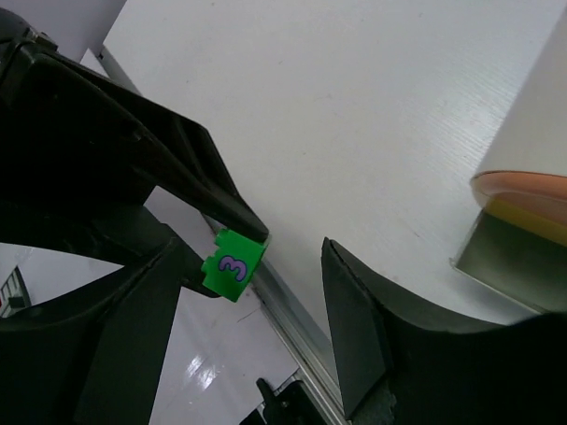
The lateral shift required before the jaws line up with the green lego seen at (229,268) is 13 mm to the left.
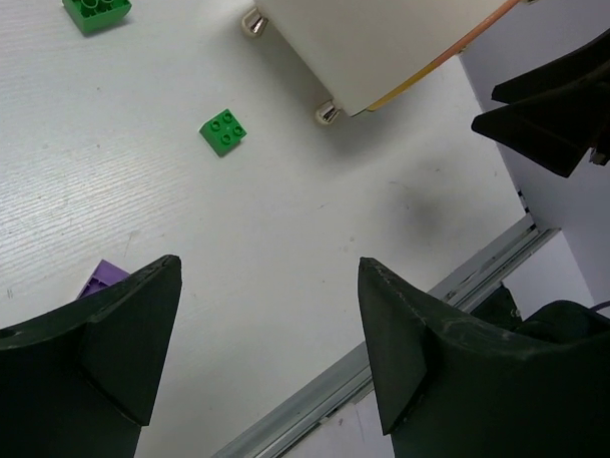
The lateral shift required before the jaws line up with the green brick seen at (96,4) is 160 mm to the left.
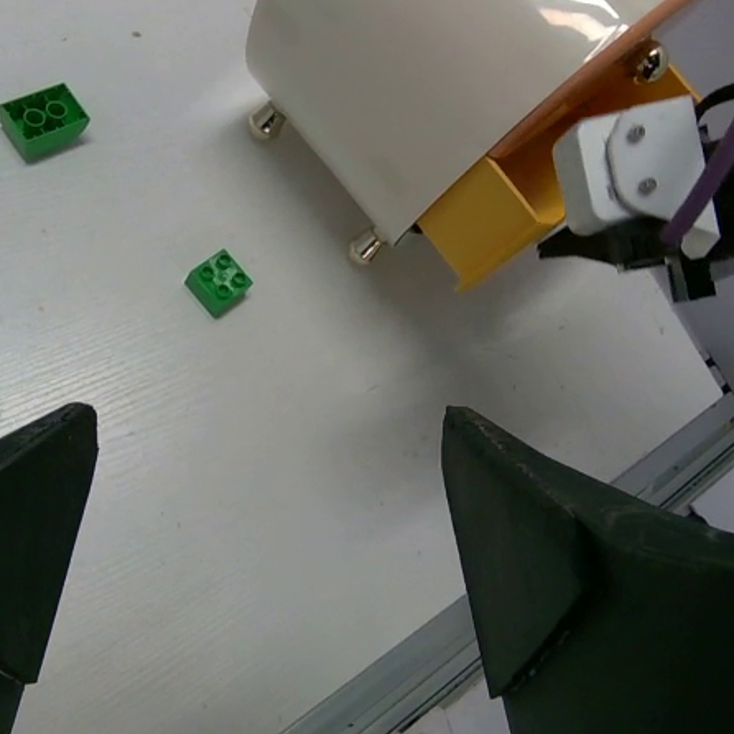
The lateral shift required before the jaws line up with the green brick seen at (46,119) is 158 mm to the left.
